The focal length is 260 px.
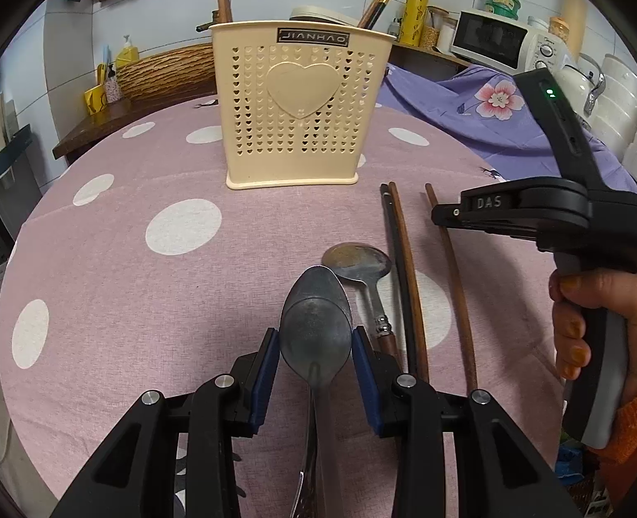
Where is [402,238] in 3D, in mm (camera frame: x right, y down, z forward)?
(68, -17, 196)

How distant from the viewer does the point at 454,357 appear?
14.1 cm

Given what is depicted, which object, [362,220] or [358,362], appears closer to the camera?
[358,362]

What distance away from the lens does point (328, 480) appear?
0.09m

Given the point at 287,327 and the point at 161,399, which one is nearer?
the point at 161,399

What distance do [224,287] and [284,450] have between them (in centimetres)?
10.8

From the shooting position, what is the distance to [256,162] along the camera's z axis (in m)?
0.21

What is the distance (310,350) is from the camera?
0.11 m

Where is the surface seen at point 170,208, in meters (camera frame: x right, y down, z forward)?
(-0.138, -0.048, 0.206)

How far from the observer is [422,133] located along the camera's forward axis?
0.41m

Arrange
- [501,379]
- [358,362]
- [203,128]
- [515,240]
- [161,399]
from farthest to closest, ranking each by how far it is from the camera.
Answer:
[203,128] → [515,240] → [501,379] → [358,362] → [161,399]

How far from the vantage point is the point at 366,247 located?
0.608 feet

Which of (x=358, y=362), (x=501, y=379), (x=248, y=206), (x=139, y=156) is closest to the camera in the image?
(x=358, y=362)

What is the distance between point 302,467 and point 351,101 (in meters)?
0.26

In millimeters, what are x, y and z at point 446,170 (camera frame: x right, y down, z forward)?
(184, -128, 316)

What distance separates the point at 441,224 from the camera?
20.0 centimetres

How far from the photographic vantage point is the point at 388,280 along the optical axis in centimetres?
17.8

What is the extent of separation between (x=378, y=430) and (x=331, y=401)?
6.5 centimetres

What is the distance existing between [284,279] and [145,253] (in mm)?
116

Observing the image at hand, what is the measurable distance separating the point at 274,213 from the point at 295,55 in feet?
0.43

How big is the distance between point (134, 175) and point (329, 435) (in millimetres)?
331

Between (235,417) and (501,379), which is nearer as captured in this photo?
(235,417)

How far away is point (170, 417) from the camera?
0.191ft
